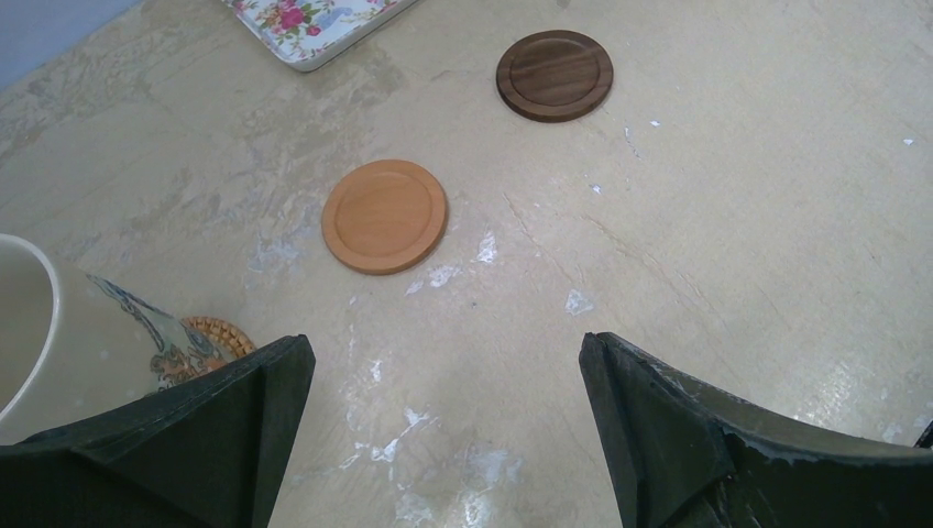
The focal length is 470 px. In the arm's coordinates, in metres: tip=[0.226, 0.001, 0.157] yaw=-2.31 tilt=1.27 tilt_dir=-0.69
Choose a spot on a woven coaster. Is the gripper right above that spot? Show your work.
Woven coaster: at (221, 330)
Spot straight below the gripper: (495, 415)
Error right in the image ≈ -0.181 m
Error up in the image ≈ 0.056 m
Image right, in the arm's axes = (cos(yaw), sin(yaw)) = (cos(-2.31), sin(-2.31)) = (-0.674, -0.739)
Image up, in the arm's axes = (-sin(yaw), cos(yaw)) = (0.739, -0.674)
Move = error right * image right + error up * image up = -0.181 * (-0.674, -0.739) + 0.056 * (0.739, -0.674) = (0.163, 0.096) m
Target = tip + move = (0.226, 0.001) + (0.163, 0.096) = (0.389, 0.097) m
Length of the move = sqrt(0.163^2 + 0.096^2) = 0.189 m
Lined up (within 0.02 m)? 0.189 >= 0.02, so no
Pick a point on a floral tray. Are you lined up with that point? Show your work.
Floral tray: at (306, 28)
Spot straight below the gripper: (495, 415)
Error right in the image ≈ -0.162 m
Error up in the image ≈ 0.335 m
Image right, in the arm's axes = (cos(yaw), sin(yaw)) = (cos(-2.31), sin(-2.31)) = (-0.674, -0.739)
Image up, in the arm's axes = (-sin(yaw), cos(yaw)) = (0.739, -0.674)
Move = error right * image right + error up * image up = -0.162 * (-0.674, -0.739) + 0.335 * (0.739, -0.674) = (0.357, -0.106) m
Target = tip + move = (0.226, 0.001) + (0.357, -0.106) = (0.583, -0.105) m
Length of the move = sqrt(0.357^2 + (-0.106)^2) = 0.372 m
Lined up (within 0.02 m)? 0.372 >= 0.02, so no
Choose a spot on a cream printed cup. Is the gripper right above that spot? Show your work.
Cream printed cup: at (95, 349)
Spot straight below the gripper: (495, 415)
Error right in the image ≈ -0.143 m
Error up in the image ≈ 0.009 m
Image right, in the arm's axes = (cos(yaw), sin(yaw)) = (cos(-2.31), sin(-2.31)) = (-0.674, -0.739)
Image up, in the arm's axes = (-sin(yaw), cos(yaw)) = (0.739, -0.674)
Move = error right * image right + error up * image up = -0.143 * (-0.674, -0.739) + 0.009 * (0.739, -0.674) = (0.103, 0.100) m
Target = tip + move = (0.226, 0.001) + (0.103, 0.100) = (0.329, 0.101) m
Length of the move = sqrt(0.103^2 + 0.100^2) = 0.144 m
Lined up (within 0.02 m)? 0.144 >= 0.02, so no
